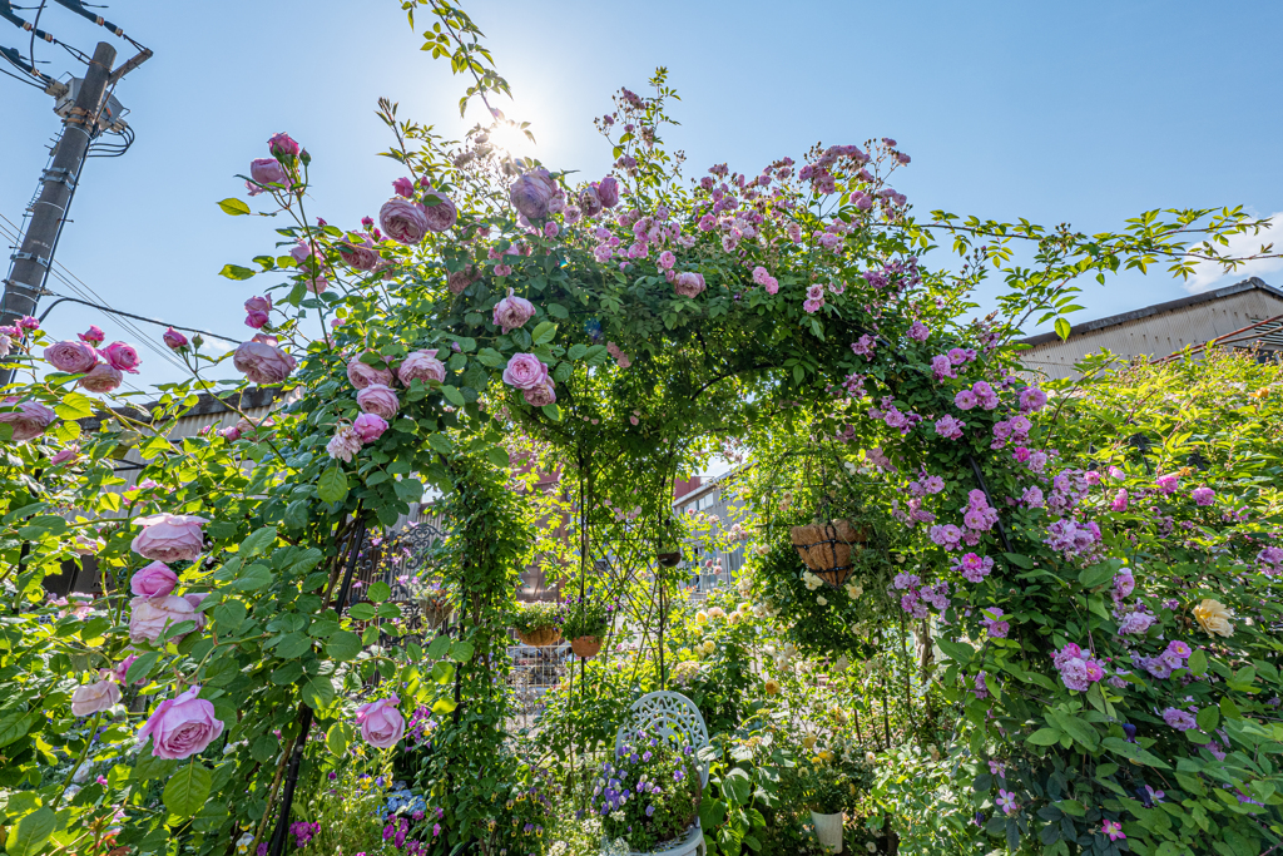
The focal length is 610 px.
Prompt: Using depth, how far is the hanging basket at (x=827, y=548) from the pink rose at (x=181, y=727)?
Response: 6.0 ft.

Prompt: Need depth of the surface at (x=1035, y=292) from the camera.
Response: 5.4 ft.

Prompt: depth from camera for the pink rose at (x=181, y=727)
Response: 2.7 ft.

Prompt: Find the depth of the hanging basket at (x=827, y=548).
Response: 7.0 ft.

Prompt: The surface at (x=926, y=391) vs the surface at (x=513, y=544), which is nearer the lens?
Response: The surface at (x=926, y=391).

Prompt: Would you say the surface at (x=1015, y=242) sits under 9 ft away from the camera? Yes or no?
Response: Yes.

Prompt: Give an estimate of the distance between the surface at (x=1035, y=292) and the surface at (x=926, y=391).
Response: 1.2 ft.

